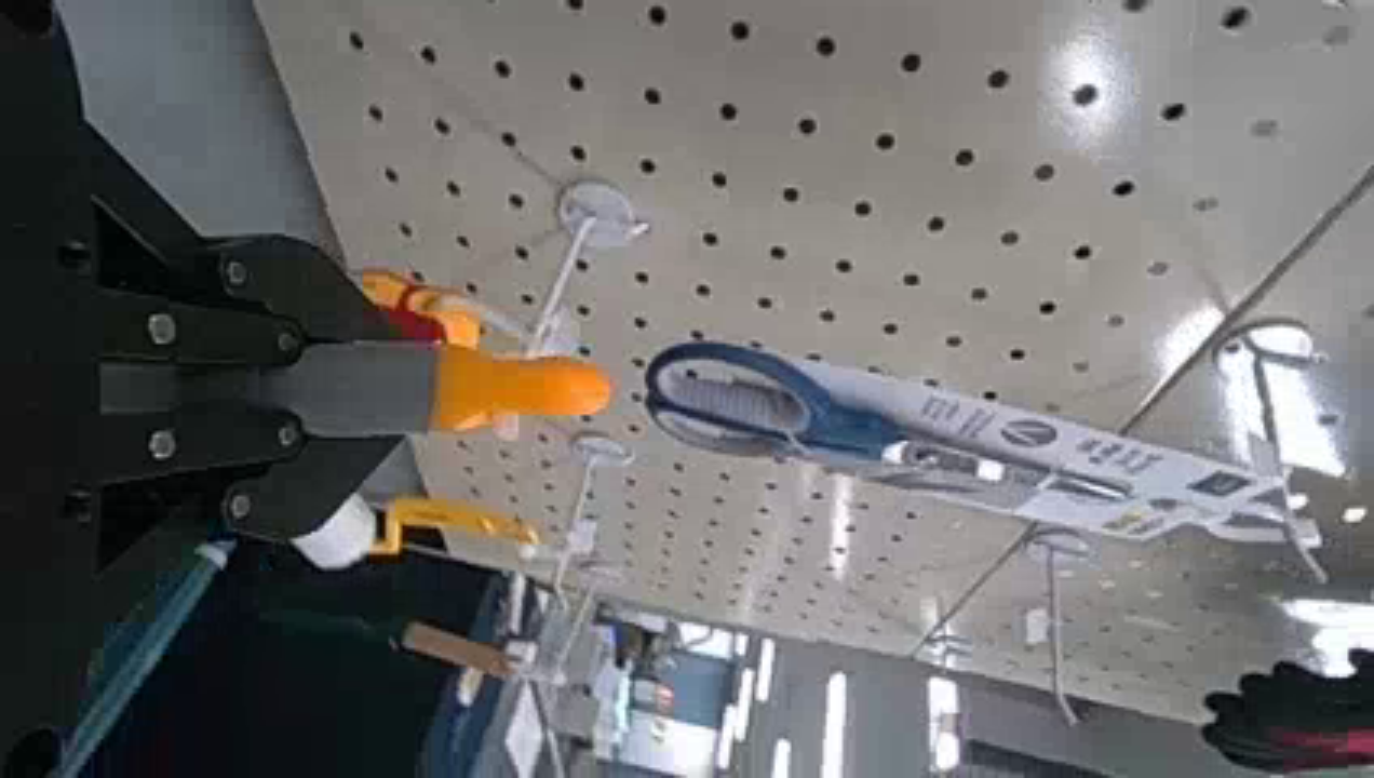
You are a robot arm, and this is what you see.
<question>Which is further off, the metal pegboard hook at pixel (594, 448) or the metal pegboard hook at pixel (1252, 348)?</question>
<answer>the metal pegboard hook at pixel (594, 448)</answer>
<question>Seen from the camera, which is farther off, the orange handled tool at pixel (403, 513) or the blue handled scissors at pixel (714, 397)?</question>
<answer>That's the orange handled tool.</answer>
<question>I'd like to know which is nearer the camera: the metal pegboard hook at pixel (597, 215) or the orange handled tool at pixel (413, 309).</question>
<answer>The orange handled tool is closest.</answer>
